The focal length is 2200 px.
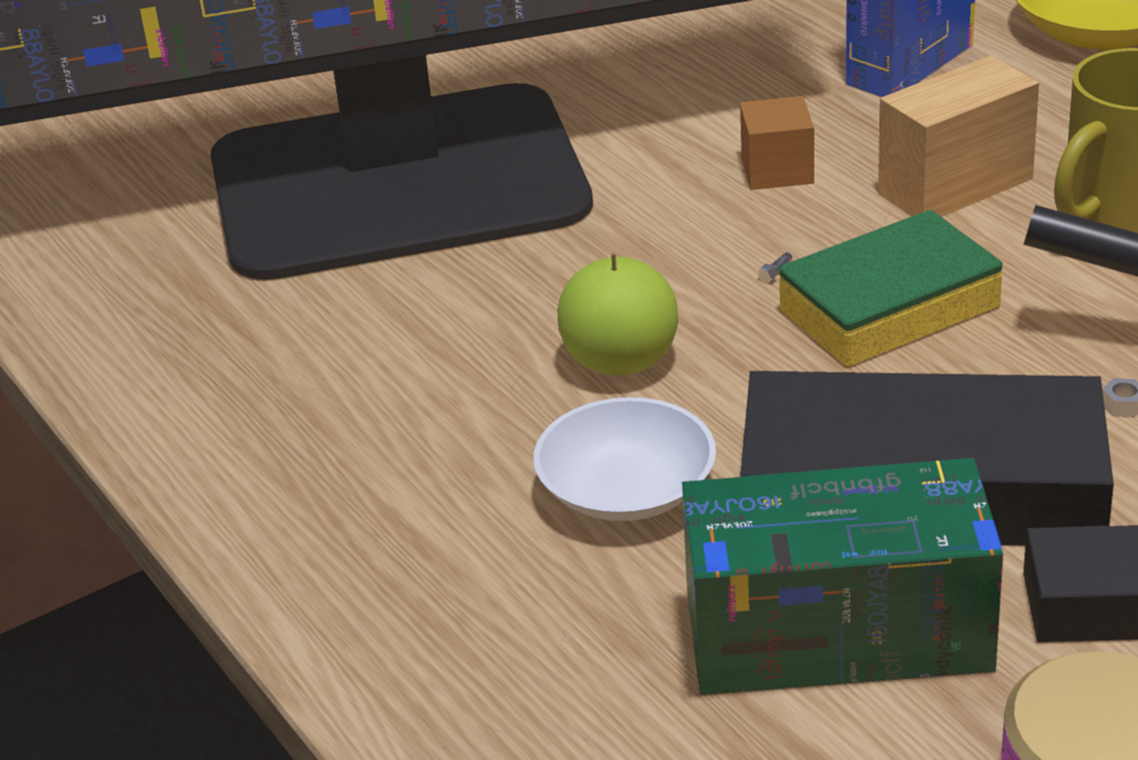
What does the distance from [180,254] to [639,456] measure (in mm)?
348

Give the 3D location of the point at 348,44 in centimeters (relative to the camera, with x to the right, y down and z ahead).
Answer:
(-13.0, -19.7, 129.1)

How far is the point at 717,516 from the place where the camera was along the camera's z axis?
3.187 ft

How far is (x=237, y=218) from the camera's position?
1318mm

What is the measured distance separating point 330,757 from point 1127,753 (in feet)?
1.119

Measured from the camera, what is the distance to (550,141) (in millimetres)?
1366

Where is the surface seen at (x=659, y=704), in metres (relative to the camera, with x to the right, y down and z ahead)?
(0.040, 0.145, 0.980)

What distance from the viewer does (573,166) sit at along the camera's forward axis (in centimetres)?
133.9

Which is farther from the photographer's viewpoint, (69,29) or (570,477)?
(69,29)

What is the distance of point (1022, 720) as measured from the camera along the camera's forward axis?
2.983ft

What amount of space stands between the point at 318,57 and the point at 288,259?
12.2cm

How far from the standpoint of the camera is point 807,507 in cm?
97.2

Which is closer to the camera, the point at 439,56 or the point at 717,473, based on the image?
the point at 717,473

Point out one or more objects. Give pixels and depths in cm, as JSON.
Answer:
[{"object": "bolt", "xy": [773, 269], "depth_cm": 123.7}, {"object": "sponge", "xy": [890, 287], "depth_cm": 117.7}]

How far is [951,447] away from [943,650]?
117 mm

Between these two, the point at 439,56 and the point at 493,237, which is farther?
the point at 439,56

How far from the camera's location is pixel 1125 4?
1468mm

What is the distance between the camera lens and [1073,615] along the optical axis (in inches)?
38.71
